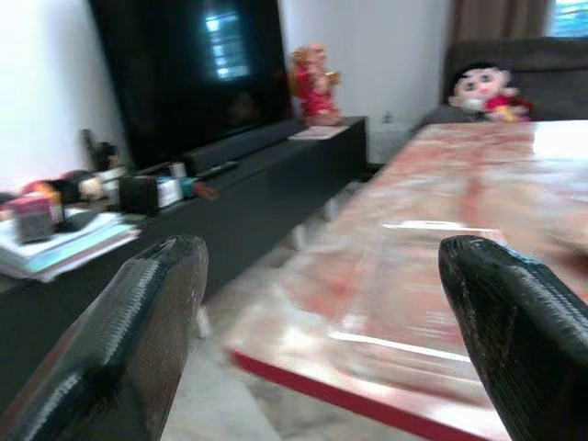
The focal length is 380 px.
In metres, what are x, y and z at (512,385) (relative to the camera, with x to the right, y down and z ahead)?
(0.041, 0.031, 0.070)

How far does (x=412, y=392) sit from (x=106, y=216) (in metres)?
0.838

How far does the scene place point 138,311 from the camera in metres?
0.062

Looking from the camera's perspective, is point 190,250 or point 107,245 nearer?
point 190,250

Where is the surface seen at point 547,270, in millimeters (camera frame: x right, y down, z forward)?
(49, 10, 73)

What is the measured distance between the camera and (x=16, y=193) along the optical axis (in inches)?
39.73

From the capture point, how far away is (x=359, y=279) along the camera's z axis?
1.101ft

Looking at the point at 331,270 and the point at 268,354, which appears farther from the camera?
the point at 331,270

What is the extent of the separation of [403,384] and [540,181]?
1.340 ft

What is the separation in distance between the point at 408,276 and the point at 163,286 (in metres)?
0.291

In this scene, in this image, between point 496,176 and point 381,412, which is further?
point 496,176

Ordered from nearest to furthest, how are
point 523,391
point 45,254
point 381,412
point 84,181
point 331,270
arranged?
point 523,391 → point 381,412 → point 331,270 → point 45,254 → point 84,181

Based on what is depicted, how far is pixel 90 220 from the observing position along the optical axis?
2.825 feet

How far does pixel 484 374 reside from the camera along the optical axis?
0.262 ft

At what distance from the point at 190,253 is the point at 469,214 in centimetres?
41.5

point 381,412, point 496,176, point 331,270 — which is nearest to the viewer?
point 381,412

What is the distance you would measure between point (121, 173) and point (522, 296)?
1.303m

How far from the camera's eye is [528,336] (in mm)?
64

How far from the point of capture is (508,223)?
398 millimetres

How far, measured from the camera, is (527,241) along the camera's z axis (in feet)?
1.181

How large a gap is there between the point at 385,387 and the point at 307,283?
128 millimetres

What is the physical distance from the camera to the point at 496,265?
0.075m

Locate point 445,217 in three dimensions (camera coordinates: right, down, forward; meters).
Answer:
(0.175, -0.002, 0.435)
